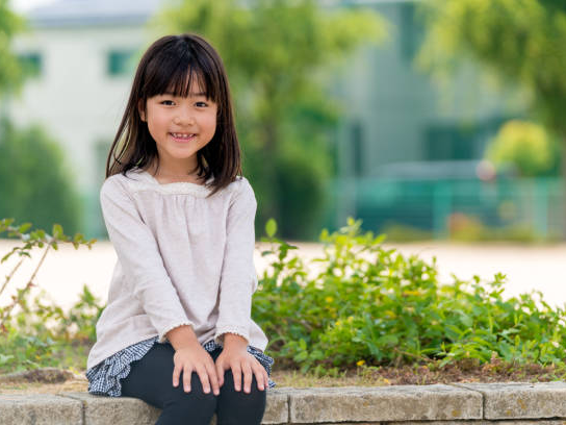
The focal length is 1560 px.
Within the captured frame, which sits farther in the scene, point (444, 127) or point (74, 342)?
point (444, 127)

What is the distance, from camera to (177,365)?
4.40 m

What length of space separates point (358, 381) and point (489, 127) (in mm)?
41971

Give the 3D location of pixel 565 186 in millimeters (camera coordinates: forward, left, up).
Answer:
(27800, -5024, 453)

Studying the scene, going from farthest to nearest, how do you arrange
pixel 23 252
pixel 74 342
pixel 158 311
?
pixel 74 342 → pixel 23 252 → pixel 158 311

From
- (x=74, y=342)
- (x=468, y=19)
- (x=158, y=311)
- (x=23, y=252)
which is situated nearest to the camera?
(x=158, y=311)

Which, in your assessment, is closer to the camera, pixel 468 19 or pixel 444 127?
pixel 468 19

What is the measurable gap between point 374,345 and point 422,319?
0.42 metres

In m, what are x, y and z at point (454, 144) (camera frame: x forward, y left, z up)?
(47.55, -5.21, 2.07)

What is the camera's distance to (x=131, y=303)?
480 centimetres

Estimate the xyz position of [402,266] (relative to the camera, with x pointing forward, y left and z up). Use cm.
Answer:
(677, -52, -23)

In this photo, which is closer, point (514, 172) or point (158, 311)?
point (158, 311)

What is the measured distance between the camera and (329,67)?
32.6 m

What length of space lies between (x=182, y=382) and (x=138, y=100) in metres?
1.06

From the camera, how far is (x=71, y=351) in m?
6.70

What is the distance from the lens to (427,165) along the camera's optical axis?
47351mm

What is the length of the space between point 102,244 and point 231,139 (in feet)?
80.1

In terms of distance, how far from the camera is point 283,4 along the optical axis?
31225 mm

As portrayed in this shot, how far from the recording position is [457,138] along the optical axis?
47.4m

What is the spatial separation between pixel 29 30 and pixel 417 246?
10.6 metres

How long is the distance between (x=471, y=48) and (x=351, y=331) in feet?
69.9

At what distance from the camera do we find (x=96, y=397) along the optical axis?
4.71 metres

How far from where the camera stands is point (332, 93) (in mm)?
45283
